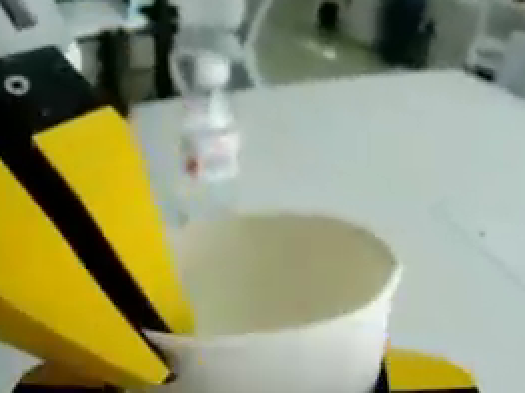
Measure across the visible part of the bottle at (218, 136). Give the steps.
Actual span ≈ 5.4 cm
Edge pixels: (181, 136), (239, 136)
Apparent span = 239 - 181 = 58 px
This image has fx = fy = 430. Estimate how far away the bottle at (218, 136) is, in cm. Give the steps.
Depth = focal length * actual span / apparent span = 430 * 5.4 / 58 = 40.0 cm
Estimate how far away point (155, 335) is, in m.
0.07
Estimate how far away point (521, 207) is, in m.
0.48
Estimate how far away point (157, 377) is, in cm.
6.2
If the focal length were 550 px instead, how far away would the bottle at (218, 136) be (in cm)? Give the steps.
Depth = focal length * actual span / apparent span = 550 * 5.4 / 58 = 51.2 cm
